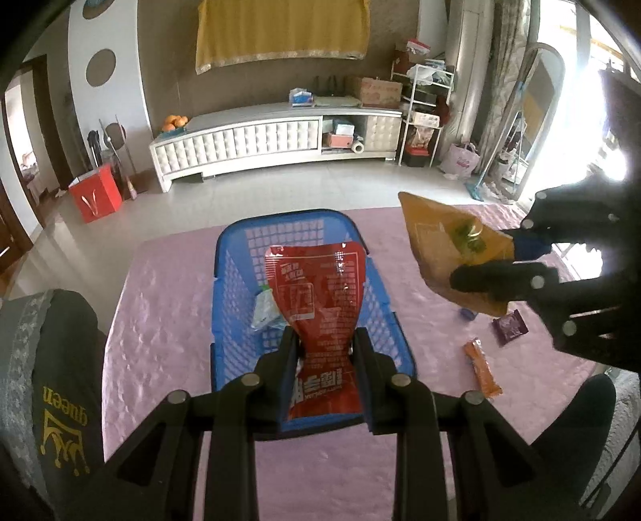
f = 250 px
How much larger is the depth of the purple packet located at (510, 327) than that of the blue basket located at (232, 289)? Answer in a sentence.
I'd say 2.4 inches.
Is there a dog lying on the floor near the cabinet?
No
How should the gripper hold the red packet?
Gently by its edges, without crushing it
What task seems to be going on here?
Sorting snack packets into a basket
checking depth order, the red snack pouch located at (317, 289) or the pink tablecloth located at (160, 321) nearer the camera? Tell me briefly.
Going with the red snack pouch.
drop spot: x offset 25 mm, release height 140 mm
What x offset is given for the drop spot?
The x offset for the drop spot is 25 mm.
